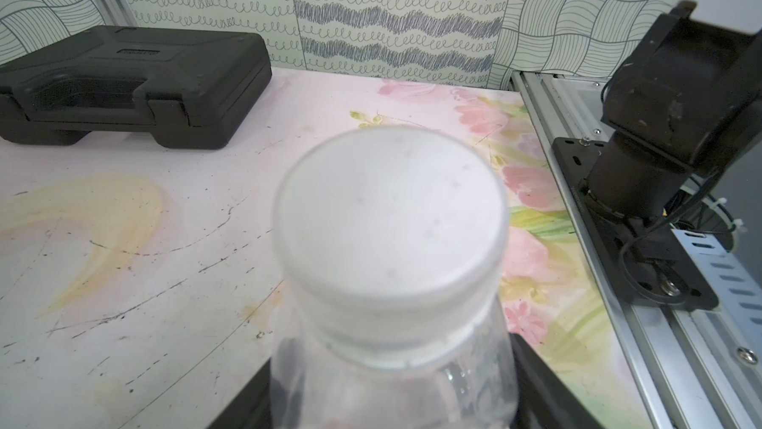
Prompt: If you want to line up with the metal rail at x=586, y=251, is it a left or a right move?
Response: right

Prompt: In gripper-forward terms, how far away is the metal rail at x=586, y=251 from the tips in mm? Roughly is fine.
Response: 137

